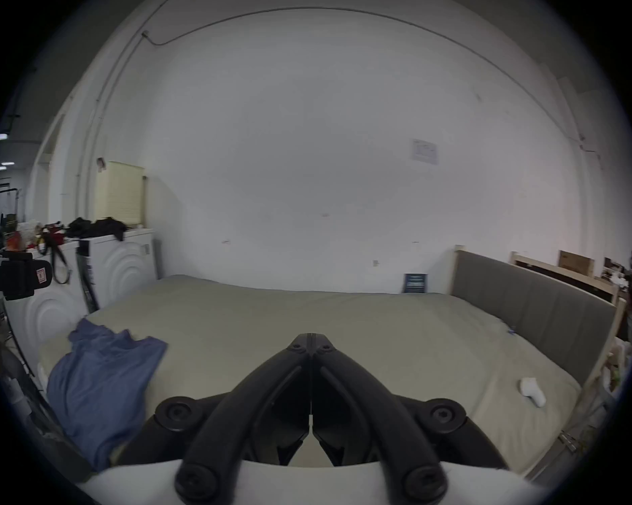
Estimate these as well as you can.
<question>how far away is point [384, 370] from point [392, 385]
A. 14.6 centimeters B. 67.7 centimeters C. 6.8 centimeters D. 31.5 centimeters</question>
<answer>C</answer>
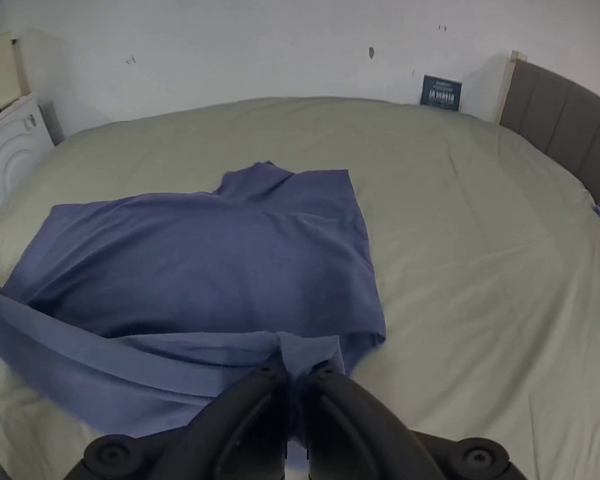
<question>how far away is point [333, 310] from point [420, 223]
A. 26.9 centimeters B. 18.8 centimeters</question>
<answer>B</answer>
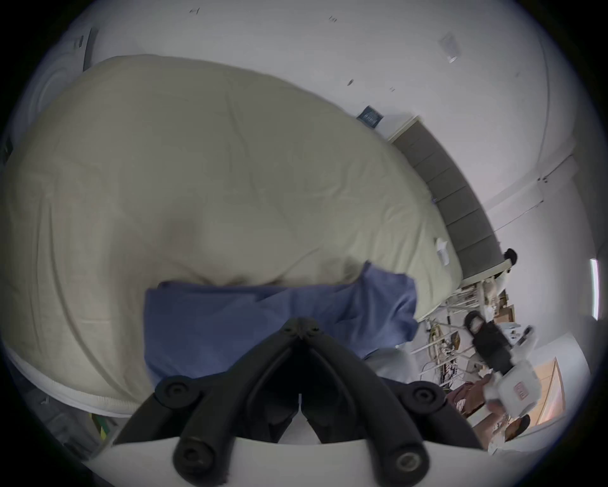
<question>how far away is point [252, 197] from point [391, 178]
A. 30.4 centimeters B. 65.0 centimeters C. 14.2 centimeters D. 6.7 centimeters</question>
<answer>B</answer>
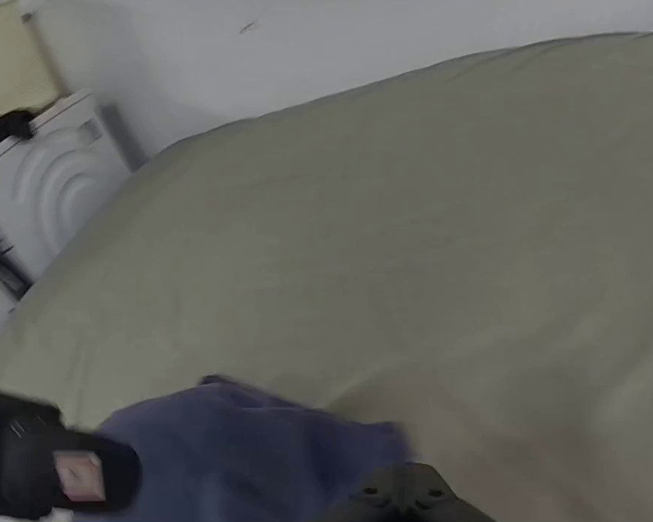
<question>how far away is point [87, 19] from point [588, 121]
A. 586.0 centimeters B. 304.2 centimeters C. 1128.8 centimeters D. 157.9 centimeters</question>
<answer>D</answer>
